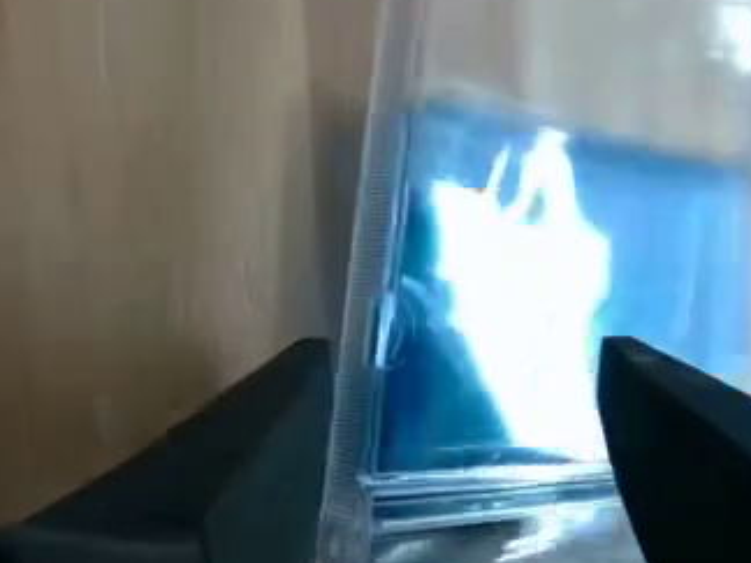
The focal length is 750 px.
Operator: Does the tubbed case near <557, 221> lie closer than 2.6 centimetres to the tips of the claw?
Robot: Nope
